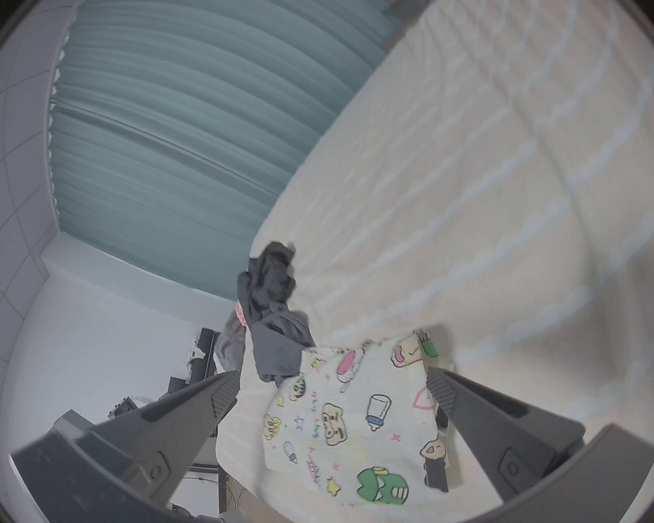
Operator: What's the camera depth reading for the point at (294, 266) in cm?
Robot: about 57.9 centimeters
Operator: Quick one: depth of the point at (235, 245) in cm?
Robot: about 185.3 centimeters
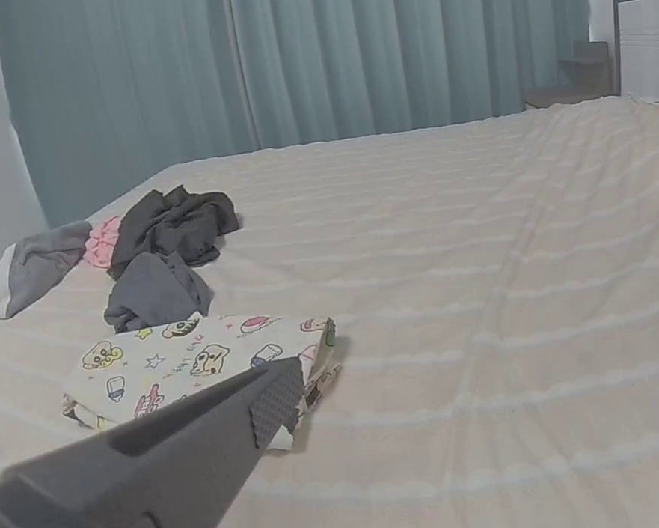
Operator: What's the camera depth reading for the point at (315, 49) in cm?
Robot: about 162.4 centimeters
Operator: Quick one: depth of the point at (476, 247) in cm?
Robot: about 56.8 centimeters
